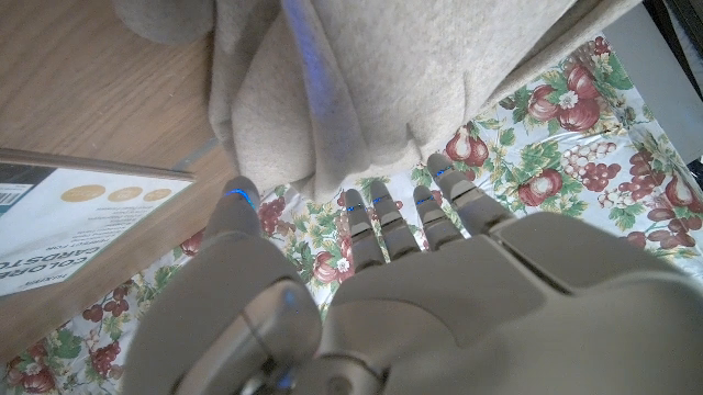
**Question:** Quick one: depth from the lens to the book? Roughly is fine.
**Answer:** About 27 centimeters

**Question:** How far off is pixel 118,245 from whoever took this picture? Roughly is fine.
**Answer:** About 41 centimeters

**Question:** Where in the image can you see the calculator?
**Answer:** I can't answer that: there isn't a calculator in the photo.

